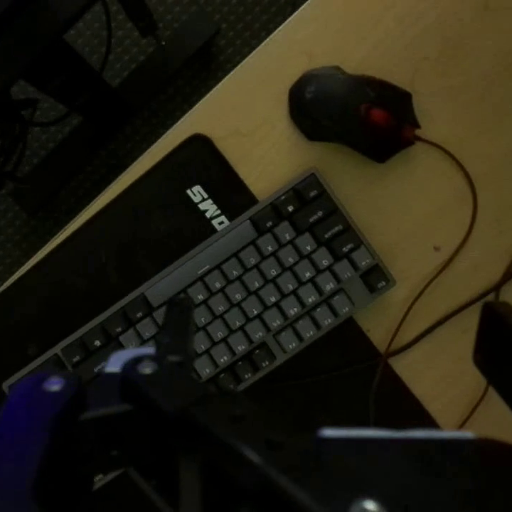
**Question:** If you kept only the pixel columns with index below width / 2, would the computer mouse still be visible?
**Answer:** no

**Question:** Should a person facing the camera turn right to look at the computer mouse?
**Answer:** no

